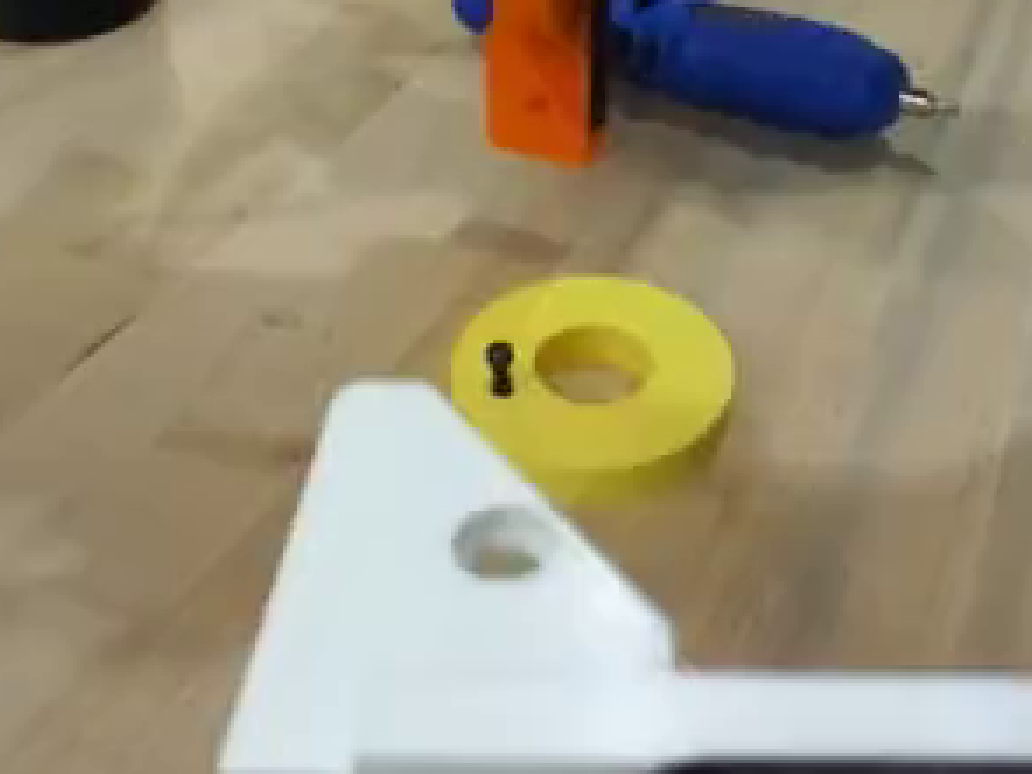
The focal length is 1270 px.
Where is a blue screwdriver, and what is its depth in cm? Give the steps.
Position in the image: (781, 71)
Edges: (768, 122), (789, 19)
Size in pixels = √((789 - 768)² + (122 - 19)²) = 105 px
Actual size ≈ 4.3 cm
Distance = focal length × actual size / size in pixels = 1270 × 4.3 / 105 = 52.0 cm
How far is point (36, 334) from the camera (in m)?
0.421
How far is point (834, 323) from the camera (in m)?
0.446
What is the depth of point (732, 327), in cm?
44.1
